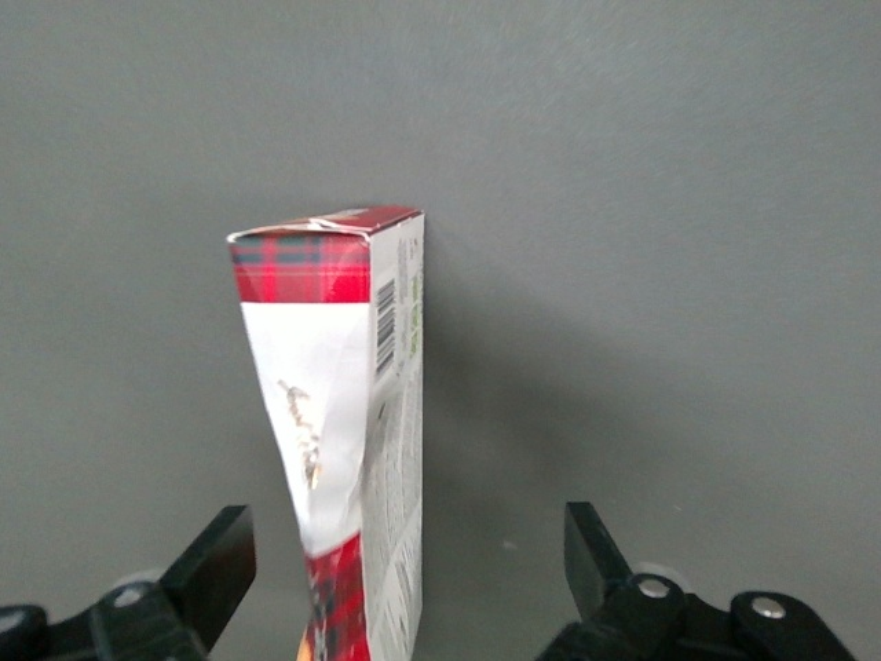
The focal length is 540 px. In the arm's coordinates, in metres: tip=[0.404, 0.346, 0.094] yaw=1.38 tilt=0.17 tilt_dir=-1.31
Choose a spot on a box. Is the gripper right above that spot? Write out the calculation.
Box: at (351, 415)
Spot straight below the gripper: (449, 396)
Gap right in the image ≈ -0.016 m
Gap up in the image ≈ 0.029 m (measured parallel to the ground, though from here the point appears below the landing spot)
Image right, in the arm's axes = (cos(yaw), sin(yaw)) = (cos(1.38), sin(1.38)) = (0.190, 0.982)
Image up, in the arm's axes = (-sin(yaw), cos(yaw)) = (-0.982, 0.190)
Move = gap right × image right + gap up × image up = -0.016 × (0.190, 0.982) + 0.029 × (-0.982, 0.190) = (-0.032, -0.010) m
New position = tip + move = (0.404, 0.346) + (-0.032, -0.010) = (0.372, 0.336) m
Distance to move = √((-0.032)² + (-0.010)²) = 0.034 m
Lined up (within 0.02 m)? 0.034 ≥ 0.02, so no
